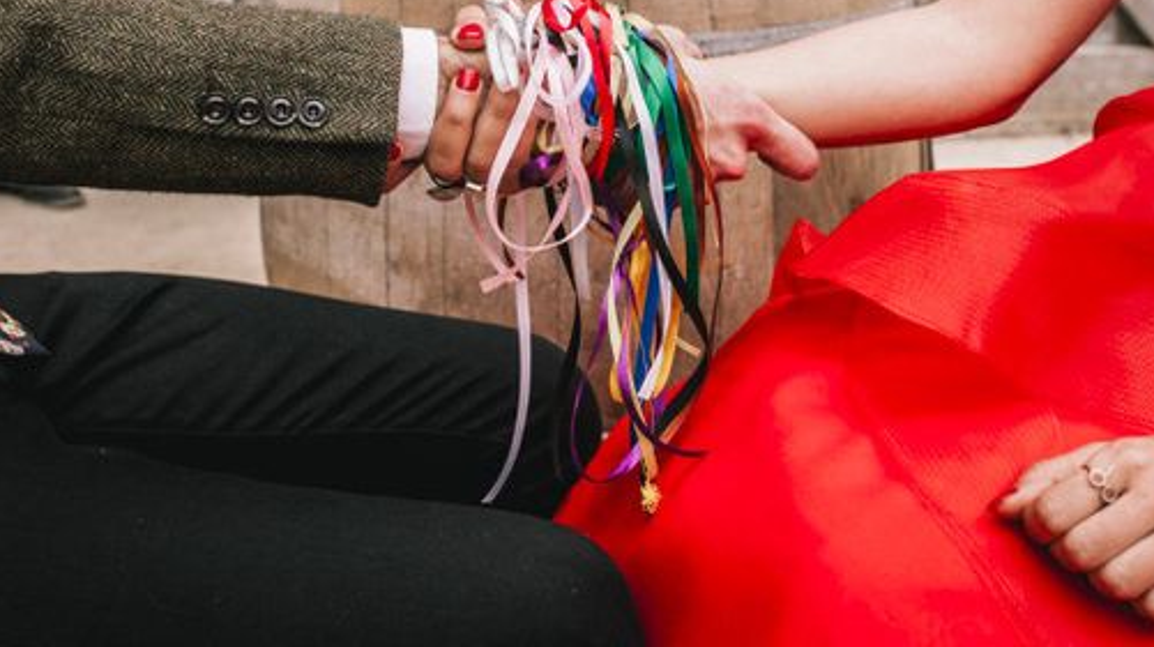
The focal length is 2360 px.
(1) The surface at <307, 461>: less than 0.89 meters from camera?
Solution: no
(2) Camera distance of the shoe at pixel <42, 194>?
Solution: about 4.20 meters
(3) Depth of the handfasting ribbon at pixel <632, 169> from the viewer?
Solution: about 1.71 meters
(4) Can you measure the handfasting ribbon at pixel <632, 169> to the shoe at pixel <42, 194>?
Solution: about 2.70 meters
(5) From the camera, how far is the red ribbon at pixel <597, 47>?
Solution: about 1.73 meters
